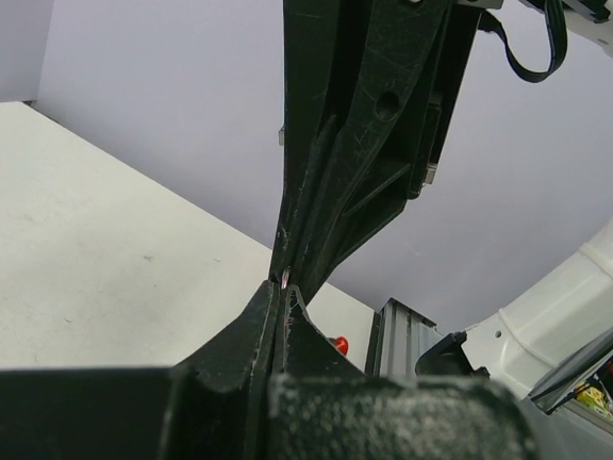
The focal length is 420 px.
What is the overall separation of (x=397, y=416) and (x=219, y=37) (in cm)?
70.1

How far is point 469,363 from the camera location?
391 millimetres

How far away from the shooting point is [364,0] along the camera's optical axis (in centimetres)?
14.7

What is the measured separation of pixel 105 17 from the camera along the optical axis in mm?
671

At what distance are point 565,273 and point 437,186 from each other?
0.31 meters

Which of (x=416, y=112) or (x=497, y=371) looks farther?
(x=497, y=371)

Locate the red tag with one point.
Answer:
(338,345)

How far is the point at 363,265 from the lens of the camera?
72.4 cm

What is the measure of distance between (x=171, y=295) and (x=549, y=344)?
392mm

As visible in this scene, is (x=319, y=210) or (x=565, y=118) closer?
(x=319, y=210)

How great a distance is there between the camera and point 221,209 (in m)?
0.74

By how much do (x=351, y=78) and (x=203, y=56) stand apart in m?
0.57

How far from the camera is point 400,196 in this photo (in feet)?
0.62

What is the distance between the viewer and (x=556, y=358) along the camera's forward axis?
0.36 metres

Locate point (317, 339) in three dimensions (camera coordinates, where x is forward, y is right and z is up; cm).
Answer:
(9.3, 0.2, -2.4)

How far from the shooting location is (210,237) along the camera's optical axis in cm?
63.3

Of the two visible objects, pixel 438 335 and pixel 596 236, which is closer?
pixel 596 236

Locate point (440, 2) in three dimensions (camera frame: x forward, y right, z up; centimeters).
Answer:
(12.8, 4.0, 6.8)
